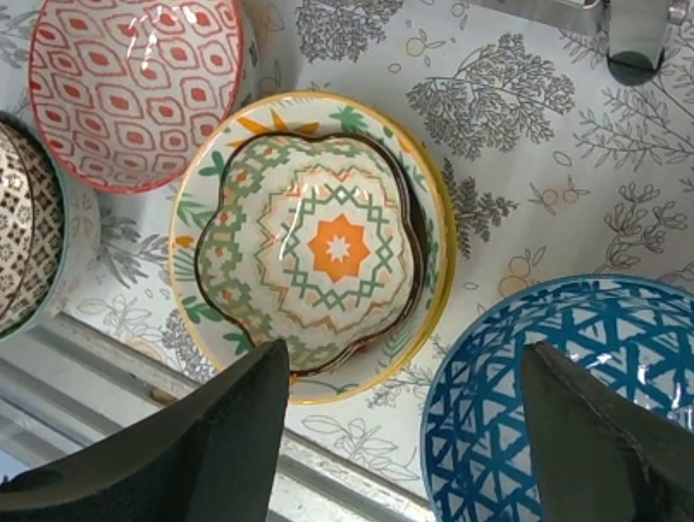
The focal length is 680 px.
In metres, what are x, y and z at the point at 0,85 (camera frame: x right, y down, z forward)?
(-0.205, -0.105, 0.415)

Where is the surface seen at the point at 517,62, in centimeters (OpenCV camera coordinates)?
(7.7, -8.9, 29.5)

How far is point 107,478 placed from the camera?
6.9 cm

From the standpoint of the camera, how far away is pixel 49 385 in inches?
15.81

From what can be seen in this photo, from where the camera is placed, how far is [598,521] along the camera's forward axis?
3.45 inches

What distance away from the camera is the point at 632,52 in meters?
0.256

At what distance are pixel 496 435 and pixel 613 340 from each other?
5.6cm

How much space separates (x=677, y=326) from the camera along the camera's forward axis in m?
0.217

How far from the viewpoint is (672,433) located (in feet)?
0.270

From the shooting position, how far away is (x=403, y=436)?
0.318m

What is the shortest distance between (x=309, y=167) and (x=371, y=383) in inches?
3.83

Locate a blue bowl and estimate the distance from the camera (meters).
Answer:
(675,366), 0.230 meters

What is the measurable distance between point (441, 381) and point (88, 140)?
0.222 metres

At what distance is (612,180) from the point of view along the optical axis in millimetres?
280

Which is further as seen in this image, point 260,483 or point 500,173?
point 500,173

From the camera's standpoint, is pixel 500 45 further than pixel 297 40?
No

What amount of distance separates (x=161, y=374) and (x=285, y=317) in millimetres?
111

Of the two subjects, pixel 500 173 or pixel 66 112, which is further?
pixel 66 112
